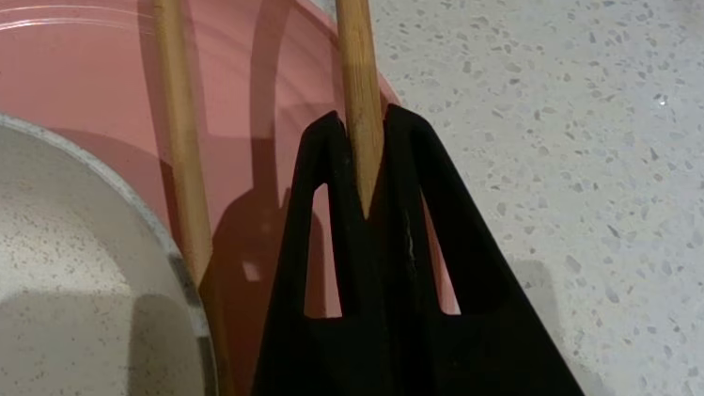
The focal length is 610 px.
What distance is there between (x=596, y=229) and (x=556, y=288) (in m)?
0.03

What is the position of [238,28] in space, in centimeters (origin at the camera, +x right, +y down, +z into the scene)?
(-3.3, -4.9, 17.3)

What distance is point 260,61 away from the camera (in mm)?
174

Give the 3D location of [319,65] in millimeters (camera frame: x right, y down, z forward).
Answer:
(-10, -37, 167)

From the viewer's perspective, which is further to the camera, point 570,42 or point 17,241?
point 570,42

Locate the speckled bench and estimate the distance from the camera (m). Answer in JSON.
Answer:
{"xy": [611, 97], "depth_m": 0.211}

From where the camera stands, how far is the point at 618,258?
0.621ft

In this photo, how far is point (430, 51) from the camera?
0.20m

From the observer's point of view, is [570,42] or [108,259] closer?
[108,259]

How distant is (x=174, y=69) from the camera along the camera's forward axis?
0.15 m

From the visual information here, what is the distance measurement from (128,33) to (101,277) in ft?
0.24

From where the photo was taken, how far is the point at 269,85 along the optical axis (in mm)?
173

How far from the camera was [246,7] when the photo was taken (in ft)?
0.56

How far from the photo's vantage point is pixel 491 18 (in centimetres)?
21.3

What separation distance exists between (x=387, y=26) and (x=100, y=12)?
9.1cm

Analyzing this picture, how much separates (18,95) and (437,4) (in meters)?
0.14

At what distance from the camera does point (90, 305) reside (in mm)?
149
